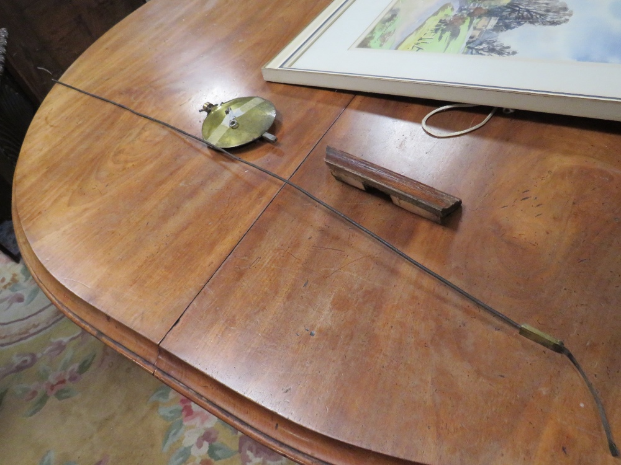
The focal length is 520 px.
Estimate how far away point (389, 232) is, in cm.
70.6
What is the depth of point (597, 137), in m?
0.733
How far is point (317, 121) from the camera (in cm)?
88.5
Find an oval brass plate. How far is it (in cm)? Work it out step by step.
Pixel: (238, 121)
Edge pixels: (202, 134), (275, 108)
Size in pixels = sqrt((275 - 202)**2 + (134 - 108)**2) = 77 px
Actual size ~ 13.5 cm
Distance = focal length * actual size / size in pixels = 520 * 13.5 / 77 = 91.2 cm
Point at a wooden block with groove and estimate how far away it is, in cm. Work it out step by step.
Pixel: (391, 186)
Edge pixels: (325, 157), (453, 211)
Size in pixels = sqrt((453 - 325)**2 + (211 - 157)**2) = 139 px
Actual size ~ 19.1 cm
Distance = focal length * actual size / size in pixels = 520 * 19.1 / 139 = 71.5 cm
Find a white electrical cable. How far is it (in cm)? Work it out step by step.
Pixel: (457, 132)
Edge pixels: (421, 125), (495, 111)
Size in pixels = sqrt((495 - 421)**2 + (125 - 111)**2) = 75 px
Actual size ~ 11.9 cm
Distance = focal length * actual size / size in pixels = 520 * 11.9 / 75 = 82.5 cm
